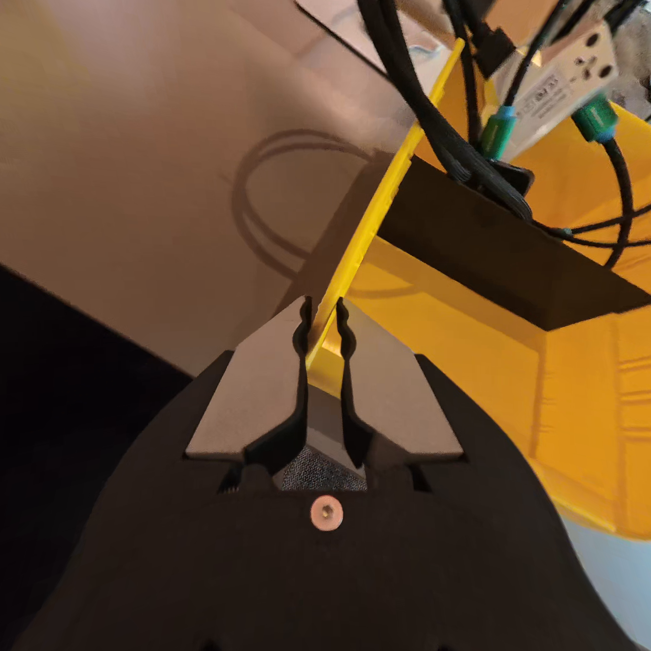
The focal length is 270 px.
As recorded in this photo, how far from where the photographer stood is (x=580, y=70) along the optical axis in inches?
6.13

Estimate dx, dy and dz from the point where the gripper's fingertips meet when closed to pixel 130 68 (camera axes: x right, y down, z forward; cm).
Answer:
(-17.8, -22.0, 9.6)

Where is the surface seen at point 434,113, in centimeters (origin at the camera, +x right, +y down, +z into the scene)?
(5.2, -10.0, 12.9)

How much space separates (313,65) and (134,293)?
0.331 meters

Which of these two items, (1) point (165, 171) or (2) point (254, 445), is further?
(1) point (165, 171)

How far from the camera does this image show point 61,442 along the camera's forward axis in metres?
0.201

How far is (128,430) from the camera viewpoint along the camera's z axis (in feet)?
0.700

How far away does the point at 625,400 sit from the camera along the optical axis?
0.179m

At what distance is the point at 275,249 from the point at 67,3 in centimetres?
31.9

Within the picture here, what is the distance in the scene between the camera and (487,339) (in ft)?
0.771

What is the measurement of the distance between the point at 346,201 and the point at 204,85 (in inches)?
7.08

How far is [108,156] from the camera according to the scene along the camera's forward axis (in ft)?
0.699

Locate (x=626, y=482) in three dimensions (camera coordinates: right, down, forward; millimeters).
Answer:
(175, 91, 159)

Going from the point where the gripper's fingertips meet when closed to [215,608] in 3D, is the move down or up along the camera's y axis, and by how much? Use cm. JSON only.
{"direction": "down", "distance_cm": 5.5}

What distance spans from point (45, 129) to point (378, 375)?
1.010 feet

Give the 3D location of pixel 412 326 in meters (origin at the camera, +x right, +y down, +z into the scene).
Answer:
(0.071, 0.001, 0.223)

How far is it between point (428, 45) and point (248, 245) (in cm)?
41.7

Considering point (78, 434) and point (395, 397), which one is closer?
point (395, 397)

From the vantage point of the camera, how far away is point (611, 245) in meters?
0.191

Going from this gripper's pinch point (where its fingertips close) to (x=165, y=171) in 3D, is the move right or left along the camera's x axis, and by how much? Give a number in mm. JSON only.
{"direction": "left", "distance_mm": 128}

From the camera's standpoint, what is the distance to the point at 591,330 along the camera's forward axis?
0.220 m

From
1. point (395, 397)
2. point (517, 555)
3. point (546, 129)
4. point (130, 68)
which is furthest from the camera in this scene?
point (130, 68)

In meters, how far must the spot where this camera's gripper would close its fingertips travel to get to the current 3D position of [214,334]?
0.084

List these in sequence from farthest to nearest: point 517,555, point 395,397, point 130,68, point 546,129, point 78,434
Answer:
point 130,68 → point 78,434 → point 546,129 → point 395,397 → point 517,555

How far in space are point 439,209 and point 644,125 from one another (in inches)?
7.26

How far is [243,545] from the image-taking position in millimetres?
45

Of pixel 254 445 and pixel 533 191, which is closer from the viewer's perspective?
pixel 254 445
